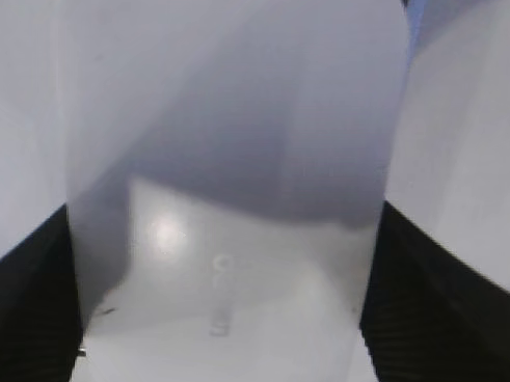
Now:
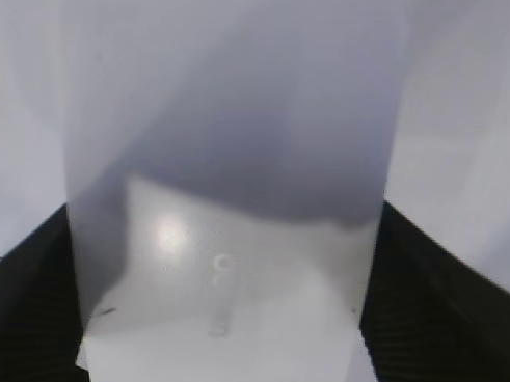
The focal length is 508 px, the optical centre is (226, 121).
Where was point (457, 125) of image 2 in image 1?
[509, 148]
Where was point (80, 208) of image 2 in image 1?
on the gripper
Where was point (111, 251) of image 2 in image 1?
moved
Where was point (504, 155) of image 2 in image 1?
out of view
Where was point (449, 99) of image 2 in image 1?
[501, 116]
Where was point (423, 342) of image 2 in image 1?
on the gripper
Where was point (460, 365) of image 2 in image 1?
on the gripper
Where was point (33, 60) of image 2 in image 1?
out of view
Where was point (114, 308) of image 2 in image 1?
moved
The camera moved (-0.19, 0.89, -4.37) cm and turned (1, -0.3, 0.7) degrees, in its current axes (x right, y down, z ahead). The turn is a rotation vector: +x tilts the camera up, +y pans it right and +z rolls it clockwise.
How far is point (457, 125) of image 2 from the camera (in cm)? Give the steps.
In image 1: (509, 148)
Lens distortion: small
Without the rotation = (509, 148) rotated by (-1, 0.3, -0.7) degrees = (513, 154)
Parallax in x = 513 - 457 = 56 px
Pixels from centre = 513 - 226 = 287 px
Depth = (focal length * move right - pixels from centre * move ahead) / parallax = (508 * (-0.19) - 287 * (-4.37)) / 56 = (-96.52 - (-1254.19)) / 56 = 1157.67 / 56 = 20.7 cm
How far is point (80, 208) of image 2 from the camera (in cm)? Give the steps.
In image 1: it moves with the camera, so can't triangulate
Depth by eye ≈ 10.8 cm
